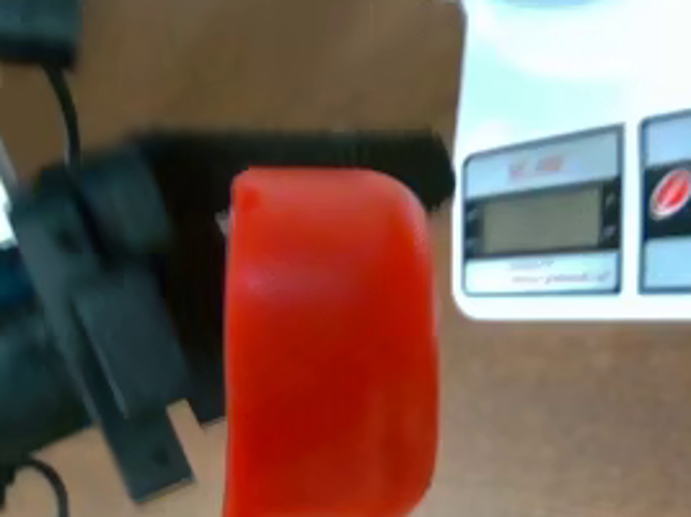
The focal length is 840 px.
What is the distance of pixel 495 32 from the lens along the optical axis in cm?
32.2

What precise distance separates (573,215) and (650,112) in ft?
0.135

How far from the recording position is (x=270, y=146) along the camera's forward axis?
18.9 cm

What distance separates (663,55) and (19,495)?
624 millimetres

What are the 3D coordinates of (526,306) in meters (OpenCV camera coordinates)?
(0.064, 0.018, 0.314)

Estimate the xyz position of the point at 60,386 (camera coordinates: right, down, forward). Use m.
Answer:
(-0.059, 0.026, 0.167)

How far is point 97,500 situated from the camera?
582 millimetres

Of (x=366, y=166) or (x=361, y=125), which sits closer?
(x=366, y=166)

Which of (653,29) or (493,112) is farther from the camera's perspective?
(493,112)

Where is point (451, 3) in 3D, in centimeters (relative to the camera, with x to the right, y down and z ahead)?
(4.6, -11.5, 39.5)

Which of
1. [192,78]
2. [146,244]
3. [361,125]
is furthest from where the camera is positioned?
[192,78]

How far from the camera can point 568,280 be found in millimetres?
301

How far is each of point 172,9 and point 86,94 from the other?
0.496ft

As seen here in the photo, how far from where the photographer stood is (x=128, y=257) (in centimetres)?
15.0

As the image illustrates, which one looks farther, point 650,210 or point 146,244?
point 650,210

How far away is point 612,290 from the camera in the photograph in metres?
0.288

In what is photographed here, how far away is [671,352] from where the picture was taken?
285 millimetres

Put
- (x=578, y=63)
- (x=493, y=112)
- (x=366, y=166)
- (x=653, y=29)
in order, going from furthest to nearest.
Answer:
(x=493, y=112) → (x=578, y=63) → (x=653, y=29) → (x=366, y=166)

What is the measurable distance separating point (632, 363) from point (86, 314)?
207mm

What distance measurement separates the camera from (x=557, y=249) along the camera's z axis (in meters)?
0.305

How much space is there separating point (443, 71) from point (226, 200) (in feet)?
0.768

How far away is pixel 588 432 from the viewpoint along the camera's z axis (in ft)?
0.989

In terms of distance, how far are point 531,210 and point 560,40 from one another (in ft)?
0.194
